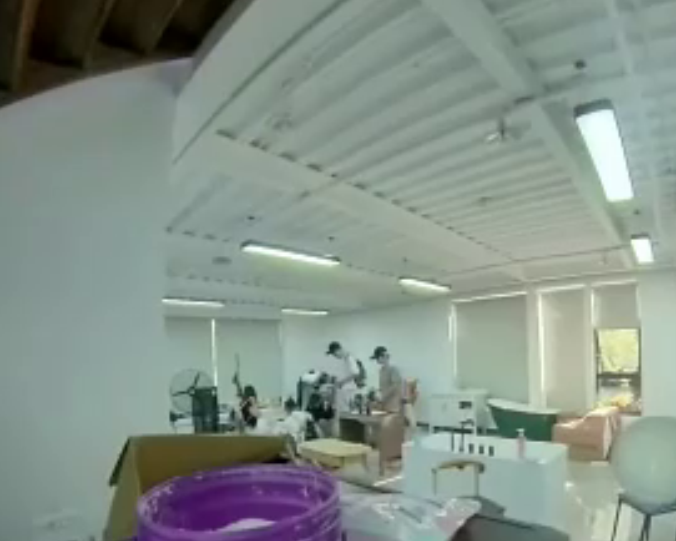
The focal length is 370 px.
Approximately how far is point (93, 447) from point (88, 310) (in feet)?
1.66

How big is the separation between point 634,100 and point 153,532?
2.33 metres

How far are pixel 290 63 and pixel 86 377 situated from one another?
167.9 cm

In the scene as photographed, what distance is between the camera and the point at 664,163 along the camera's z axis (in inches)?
87.08

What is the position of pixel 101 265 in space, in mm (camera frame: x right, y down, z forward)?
(-894, -56, 1372)

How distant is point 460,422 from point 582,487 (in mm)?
2018

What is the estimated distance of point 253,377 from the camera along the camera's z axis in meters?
4.82

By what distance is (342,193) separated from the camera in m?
3.18

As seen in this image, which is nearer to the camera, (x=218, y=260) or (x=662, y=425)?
(x=662, y=425)

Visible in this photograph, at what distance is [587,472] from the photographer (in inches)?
121.61

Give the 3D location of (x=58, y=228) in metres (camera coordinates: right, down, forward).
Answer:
(-1.001, -0.201, 1.272)

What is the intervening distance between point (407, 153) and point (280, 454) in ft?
7.21

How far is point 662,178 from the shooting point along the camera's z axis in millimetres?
2355

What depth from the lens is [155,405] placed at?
4.652 ft

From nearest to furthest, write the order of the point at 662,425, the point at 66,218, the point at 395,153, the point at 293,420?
the point at 662,425, the point at 66,218, the point at 395,153, the point at 293,420

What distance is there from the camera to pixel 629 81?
1429 millimetres

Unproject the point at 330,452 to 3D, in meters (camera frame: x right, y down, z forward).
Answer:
(-0.123, 1.976, 3.807)

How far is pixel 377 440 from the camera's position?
12.597ft

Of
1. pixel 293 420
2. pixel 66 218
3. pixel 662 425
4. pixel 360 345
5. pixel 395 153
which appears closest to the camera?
pixel 662 425

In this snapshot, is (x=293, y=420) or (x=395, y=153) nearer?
(x=395, y=153)

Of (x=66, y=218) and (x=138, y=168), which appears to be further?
(x=138, y=168)

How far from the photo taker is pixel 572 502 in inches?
97.97

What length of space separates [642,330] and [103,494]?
5053 millimetres
